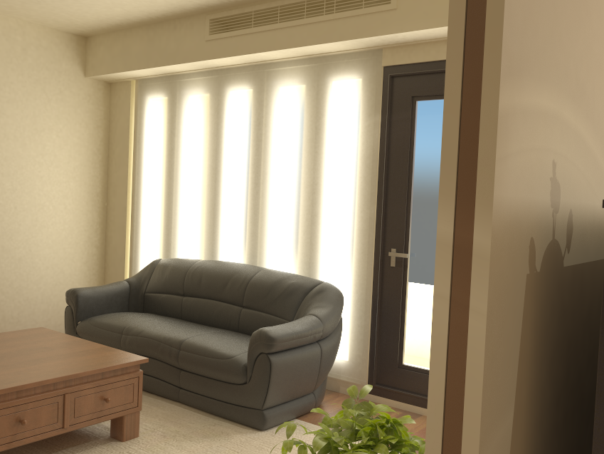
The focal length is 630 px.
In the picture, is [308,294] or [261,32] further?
[261,32]

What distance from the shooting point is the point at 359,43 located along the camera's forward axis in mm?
4515

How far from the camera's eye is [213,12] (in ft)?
17.3

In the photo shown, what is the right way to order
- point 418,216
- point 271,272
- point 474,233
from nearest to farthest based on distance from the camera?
1. point 474,233
2. point 418,216
3. point 271,272

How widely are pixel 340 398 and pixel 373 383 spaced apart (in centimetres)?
28

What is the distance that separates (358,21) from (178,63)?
186cm

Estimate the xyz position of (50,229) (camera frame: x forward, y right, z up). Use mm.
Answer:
(6206, -2459, -21)

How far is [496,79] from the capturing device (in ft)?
3.78

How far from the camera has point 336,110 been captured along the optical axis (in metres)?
4.84

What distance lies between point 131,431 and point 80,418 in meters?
0.38

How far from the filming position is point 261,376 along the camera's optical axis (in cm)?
395

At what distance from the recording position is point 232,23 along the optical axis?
5.12m

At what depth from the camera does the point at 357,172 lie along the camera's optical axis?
473 centimetres

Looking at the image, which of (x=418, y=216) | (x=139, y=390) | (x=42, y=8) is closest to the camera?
(x=139, y=390)

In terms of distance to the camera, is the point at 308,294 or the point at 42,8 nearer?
the point at 308,294

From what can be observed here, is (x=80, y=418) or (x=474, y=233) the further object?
(x=80, y=418)

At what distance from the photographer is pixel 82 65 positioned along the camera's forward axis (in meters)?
6.36

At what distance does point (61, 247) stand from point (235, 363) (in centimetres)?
304

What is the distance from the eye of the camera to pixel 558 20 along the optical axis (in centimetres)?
140

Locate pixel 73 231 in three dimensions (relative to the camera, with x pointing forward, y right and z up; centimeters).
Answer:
(640, -231, -4)

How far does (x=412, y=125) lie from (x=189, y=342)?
7.20 feet

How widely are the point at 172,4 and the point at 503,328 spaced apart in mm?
4612

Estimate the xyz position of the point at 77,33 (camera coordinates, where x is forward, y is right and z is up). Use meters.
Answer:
(6.22, -2.20, 1.90)
